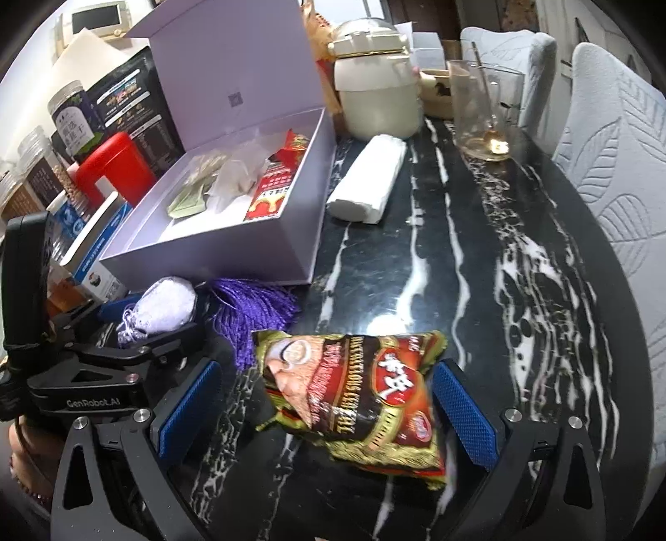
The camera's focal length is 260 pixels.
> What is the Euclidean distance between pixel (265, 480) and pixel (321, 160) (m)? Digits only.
0.241
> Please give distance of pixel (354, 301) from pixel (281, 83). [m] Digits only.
0.272
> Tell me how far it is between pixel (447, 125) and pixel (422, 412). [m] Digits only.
0.369
